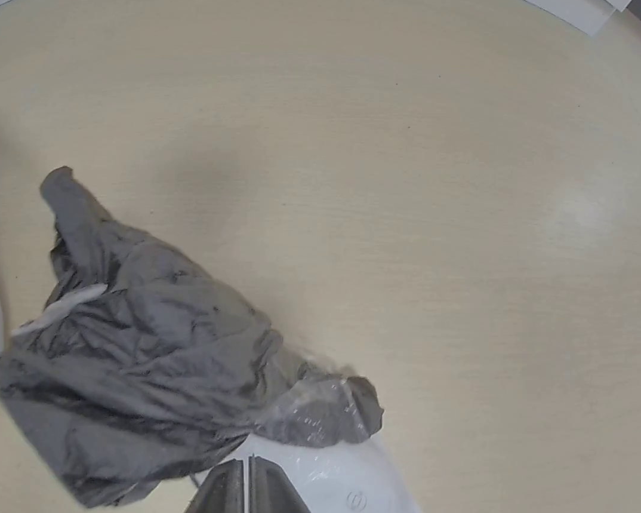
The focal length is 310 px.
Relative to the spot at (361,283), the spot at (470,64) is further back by 3.7 inches.
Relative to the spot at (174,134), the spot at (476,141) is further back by 1.8 inches.
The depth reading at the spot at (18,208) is 6.7 inches.
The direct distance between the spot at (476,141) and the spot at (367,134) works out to 3.8 inches.
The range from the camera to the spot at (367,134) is 9.2 inches.
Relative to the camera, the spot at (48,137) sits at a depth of 7.6 inches.
